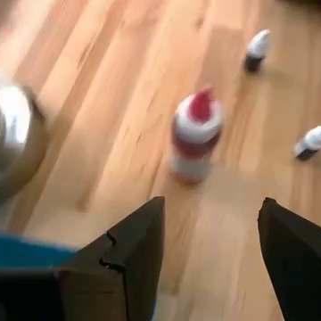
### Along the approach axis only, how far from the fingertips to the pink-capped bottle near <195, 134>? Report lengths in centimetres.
7.8 centimetres

